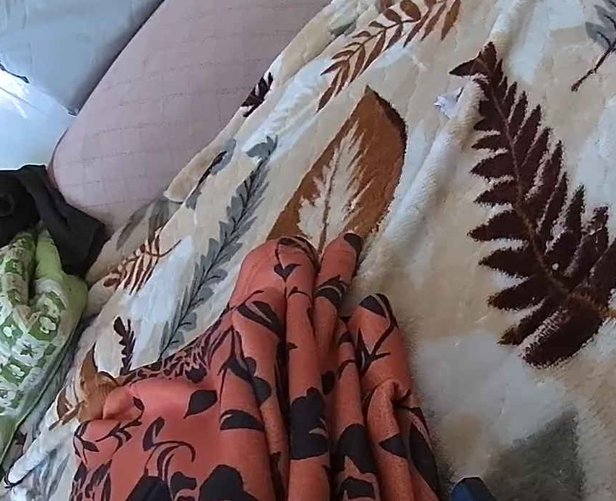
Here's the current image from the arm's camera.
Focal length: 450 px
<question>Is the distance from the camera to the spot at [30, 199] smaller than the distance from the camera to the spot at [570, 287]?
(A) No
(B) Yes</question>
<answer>A</answer>
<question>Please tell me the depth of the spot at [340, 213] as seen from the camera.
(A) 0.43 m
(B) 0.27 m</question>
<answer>B</answer>
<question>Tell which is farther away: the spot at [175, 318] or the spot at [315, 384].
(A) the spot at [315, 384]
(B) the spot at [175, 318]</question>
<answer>B</answer>
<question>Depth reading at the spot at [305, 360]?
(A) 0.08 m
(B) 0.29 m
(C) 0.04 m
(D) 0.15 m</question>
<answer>D</answer>
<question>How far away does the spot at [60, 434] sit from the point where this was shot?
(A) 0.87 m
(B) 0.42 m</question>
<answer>B</answer>
